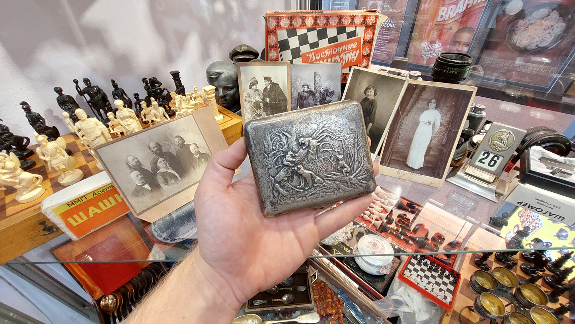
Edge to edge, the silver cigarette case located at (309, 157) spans 12 cm.
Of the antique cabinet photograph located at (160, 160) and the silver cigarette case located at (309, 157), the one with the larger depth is the antique cabinet photograph.
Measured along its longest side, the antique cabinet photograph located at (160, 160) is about 14 cm.
